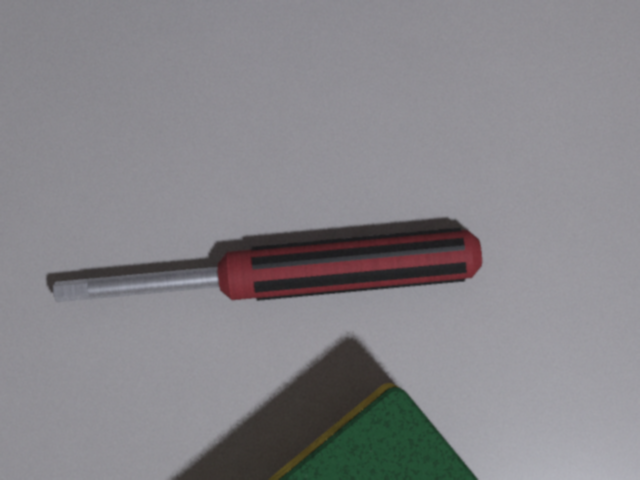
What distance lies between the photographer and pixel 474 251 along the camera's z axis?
0.351m

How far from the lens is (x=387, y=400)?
324 millimetres

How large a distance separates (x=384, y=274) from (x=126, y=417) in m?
0.085

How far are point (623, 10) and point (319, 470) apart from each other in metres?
0.163

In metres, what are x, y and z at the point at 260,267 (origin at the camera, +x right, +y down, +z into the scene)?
(-0.017, 0.008, 0.350)

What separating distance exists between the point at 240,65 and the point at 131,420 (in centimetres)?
10.8

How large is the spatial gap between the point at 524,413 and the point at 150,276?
11.4 centimetres

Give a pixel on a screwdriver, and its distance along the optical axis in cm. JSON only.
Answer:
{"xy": [308, 268], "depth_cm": 35.0}

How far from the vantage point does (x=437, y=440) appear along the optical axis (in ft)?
1.059

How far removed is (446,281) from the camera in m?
0.356

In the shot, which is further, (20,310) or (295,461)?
(20,310)

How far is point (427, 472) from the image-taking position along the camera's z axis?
0.322 metres

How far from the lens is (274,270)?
1.149 ft

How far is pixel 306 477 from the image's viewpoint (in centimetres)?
32.2

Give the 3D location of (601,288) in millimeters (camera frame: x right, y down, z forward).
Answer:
(82, 14, 364)

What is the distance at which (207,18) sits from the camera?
37.1 cm

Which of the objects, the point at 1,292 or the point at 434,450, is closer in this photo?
the point at 434,450
